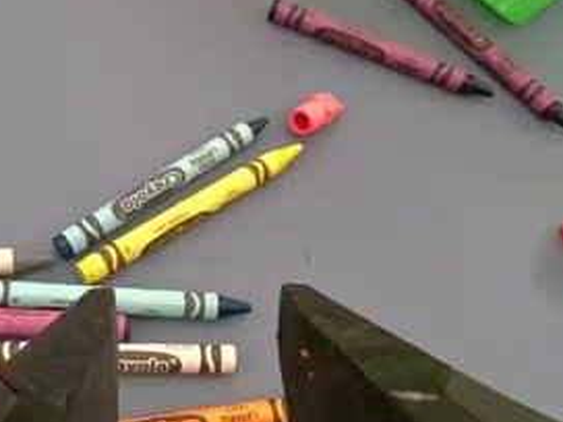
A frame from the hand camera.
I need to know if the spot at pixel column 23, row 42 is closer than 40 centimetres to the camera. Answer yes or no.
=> yes
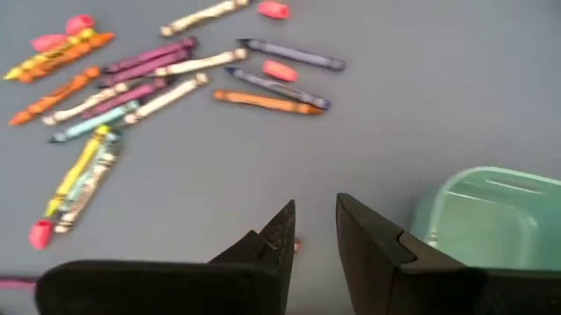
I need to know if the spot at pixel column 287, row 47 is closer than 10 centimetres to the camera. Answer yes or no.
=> no
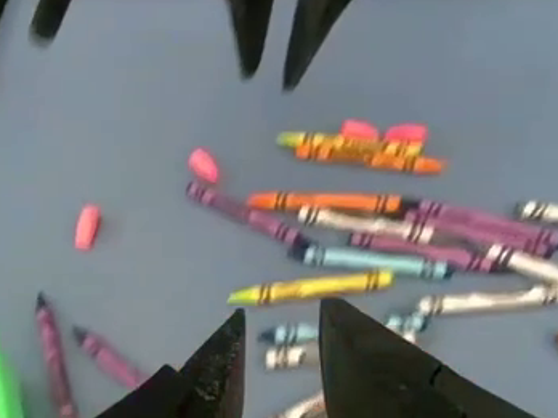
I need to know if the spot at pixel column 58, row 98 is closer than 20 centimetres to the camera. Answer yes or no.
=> no
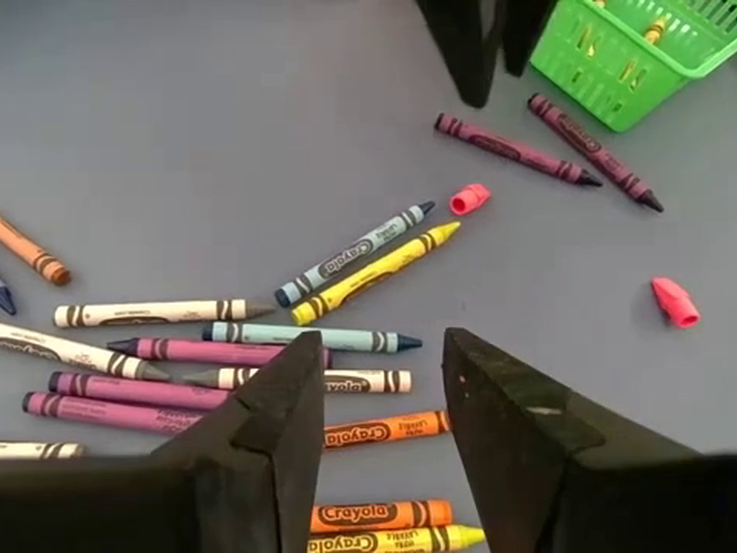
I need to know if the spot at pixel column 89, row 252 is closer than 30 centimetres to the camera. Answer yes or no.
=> yes
